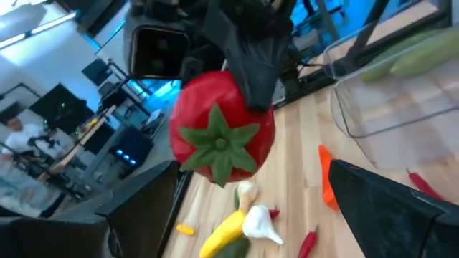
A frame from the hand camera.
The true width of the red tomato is 2.4 inches.
